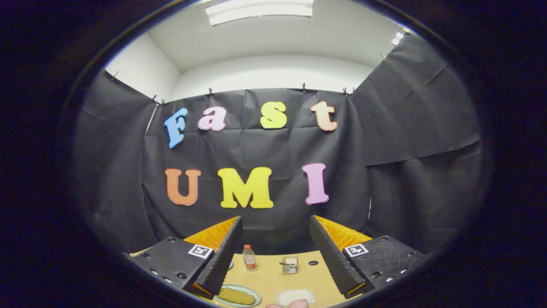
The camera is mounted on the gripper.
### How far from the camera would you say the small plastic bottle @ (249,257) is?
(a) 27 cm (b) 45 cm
b

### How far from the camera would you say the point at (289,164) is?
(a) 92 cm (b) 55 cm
a

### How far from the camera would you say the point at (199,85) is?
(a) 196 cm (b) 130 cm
b

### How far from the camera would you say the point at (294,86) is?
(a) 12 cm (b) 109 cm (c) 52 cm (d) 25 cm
b

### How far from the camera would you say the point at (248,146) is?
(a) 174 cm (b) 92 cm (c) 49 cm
b

